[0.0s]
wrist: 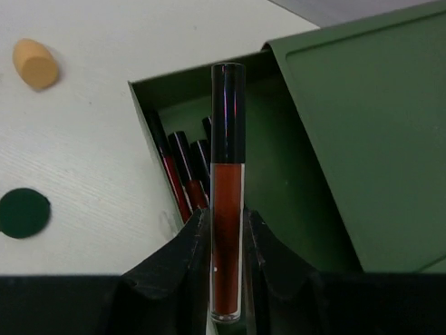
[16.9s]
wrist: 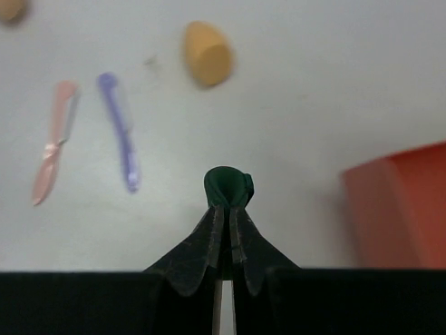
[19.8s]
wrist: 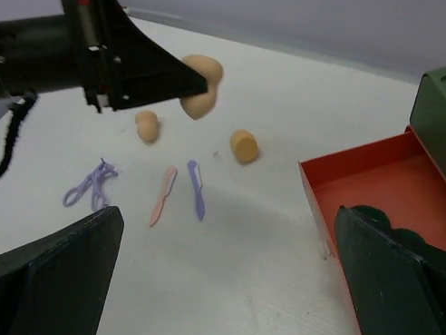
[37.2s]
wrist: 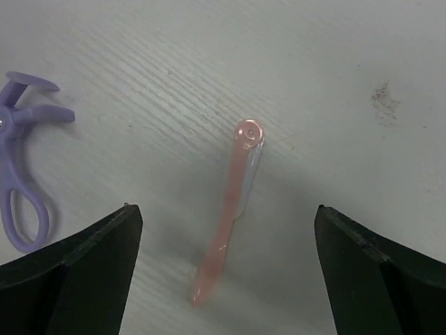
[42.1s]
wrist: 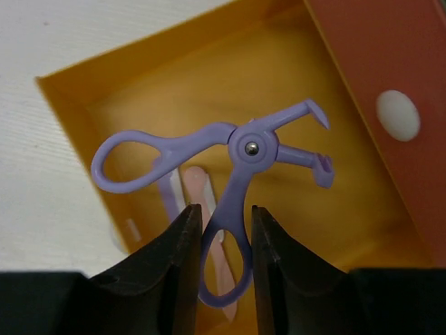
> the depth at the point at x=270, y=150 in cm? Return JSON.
{"value_cm": 14.5}
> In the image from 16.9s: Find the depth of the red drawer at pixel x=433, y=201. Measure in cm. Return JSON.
{"value_cm": 25.1}
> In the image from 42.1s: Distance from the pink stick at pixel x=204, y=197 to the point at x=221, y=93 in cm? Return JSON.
{"value_cm": 7.2}
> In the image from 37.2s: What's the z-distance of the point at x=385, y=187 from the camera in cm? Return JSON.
{"value_cm": 19.3}
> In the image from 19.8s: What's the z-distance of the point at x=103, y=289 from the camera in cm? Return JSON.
{"value_cm": 13.0}
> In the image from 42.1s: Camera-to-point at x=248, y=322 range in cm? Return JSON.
{"value_cm": 24.0}
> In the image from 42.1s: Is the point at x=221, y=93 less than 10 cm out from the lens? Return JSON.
{"value": false}
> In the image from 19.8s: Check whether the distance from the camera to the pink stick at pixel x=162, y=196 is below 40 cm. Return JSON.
{"value": false}
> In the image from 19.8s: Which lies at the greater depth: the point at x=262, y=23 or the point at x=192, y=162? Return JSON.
{"value": "point at x=262, y=23"}
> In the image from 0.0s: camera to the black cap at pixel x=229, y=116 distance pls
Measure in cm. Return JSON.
{"value_cm": 12.9}
